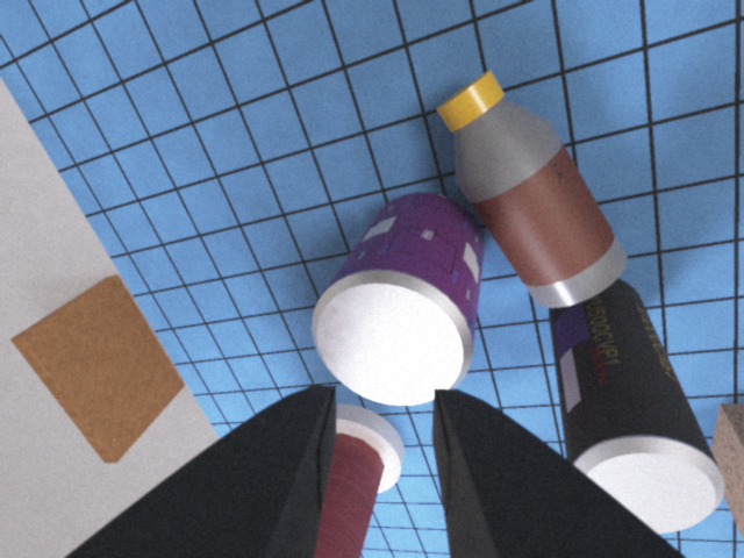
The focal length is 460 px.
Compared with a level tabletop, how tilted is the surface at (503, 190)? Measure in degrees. 9
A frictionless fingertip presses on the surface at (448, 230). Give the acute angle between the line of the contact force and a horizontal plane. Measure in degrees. 0
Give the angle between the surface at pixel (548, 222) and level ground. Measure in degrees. 11
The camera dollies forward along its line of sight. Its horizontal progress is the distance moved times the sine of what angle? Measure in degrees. 33
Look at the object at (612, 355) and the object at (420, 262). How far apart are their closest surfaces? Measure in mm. 48
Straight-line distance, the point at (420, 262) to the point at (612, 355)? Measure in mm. 98
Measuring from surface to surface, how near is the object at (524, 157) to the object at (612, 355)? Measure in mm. 13
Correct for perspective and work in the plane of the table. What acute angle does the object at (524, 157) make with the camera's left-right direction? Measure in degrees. 53
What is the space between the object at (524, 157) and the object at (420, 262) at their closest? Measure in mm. 9
